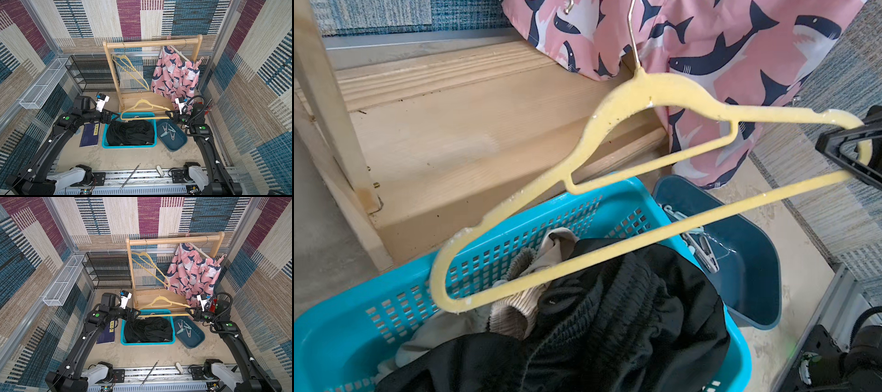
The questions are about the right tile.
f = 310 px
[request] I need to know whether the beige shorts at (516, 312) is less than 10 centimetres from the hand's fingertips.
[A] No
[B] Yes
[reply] [A]
